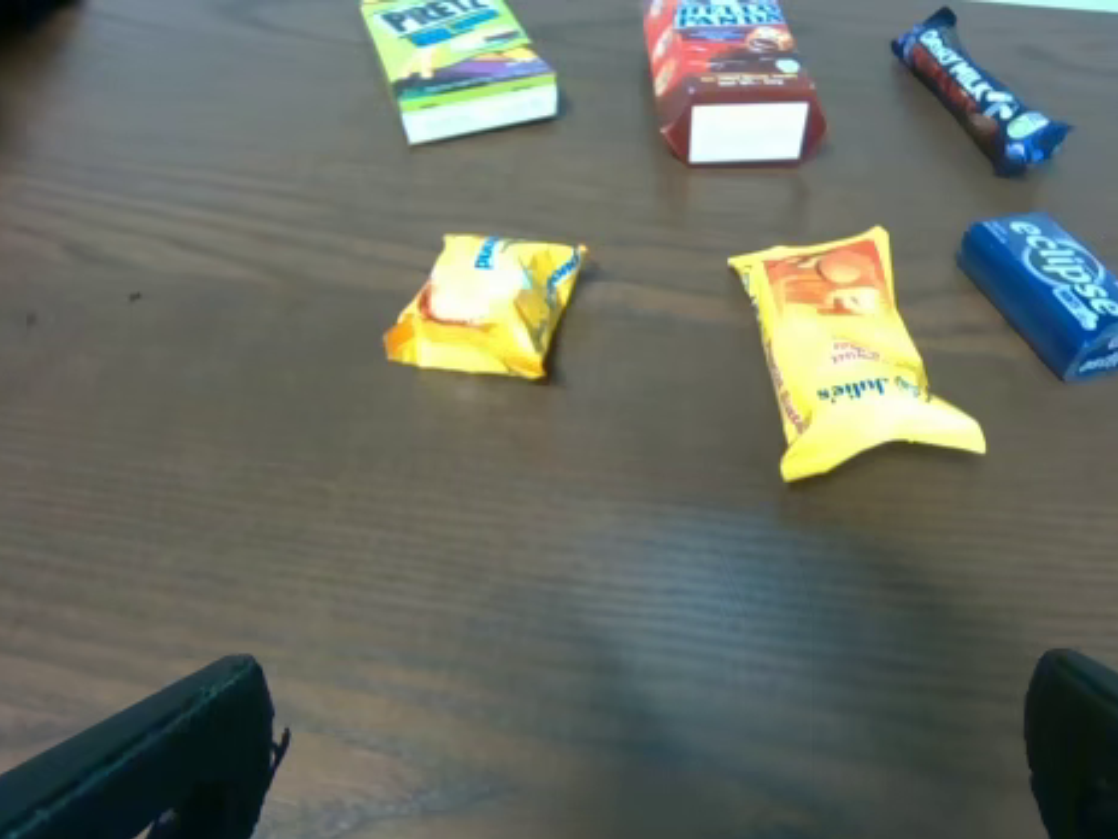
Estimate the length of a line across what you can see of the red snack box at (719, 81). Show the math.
Physical size ≈ 7.6 cm
Edge pixels: (654, 81), (810, 81)
Size in pixels = 810 - 654 = 156 px
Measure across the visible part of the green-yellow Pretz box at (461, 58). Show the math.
Physical size ≈ 7.3 cm
Edge pixels: (386, 73), (528, 45)
Size in pixels = √((528 - 386)² + (73 - 45)²) = 145 px
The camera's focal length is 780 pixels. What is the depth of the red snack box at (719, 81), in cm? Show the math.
Depth = focal length · physical size / size in pixels = 780 · 7.6 / 156 = 38.0 cm
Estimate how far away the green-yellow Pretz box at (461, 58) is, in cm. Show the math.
Depth = focal length · physical size / size in pixels = 780 · 7.3 / 145 = 39.3 cm
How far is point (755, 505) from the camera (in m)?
0.259
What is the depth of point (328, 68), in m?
0.437
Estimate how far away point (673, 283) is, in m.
0.328
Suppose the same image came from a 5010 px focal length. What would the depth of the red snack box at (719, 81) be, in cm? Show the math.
Depth = focal length · physical size / size in pixels = 5010 · 7.6 / 156 = 244.1 cm
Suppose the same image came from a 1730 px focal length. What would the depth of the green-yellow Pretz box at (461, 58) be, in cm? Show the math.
Depth = focal length · physical size / size in pixels = 1730 · 7.3 / 145 = 87.1 cm
